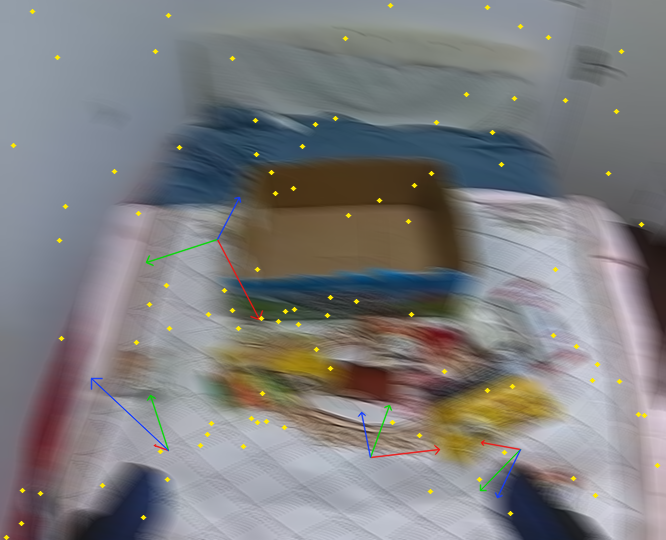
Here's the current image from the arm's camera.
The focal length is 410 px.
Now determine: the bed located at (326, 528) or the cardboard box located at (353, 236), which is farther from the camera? the cardboard box
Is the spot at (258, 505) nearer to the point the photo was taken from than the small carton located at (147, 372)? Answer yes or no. yes
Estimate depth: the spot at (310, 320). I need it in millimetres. approx. 584 millimetres
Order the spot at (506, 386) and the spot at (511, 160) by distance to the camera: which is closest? the spot at (506, 386)
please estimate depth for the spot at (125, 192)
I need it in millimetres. approx. 1206 millimetres
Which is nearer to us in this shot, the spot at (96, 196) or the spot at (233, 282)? the spot at (233, 282)
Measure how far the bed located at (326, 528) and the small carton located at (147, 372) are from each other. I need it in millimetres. approx. 320 millimetres
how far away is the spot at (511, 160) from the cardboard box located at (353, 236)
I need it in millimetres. approx. 1117 millimetres
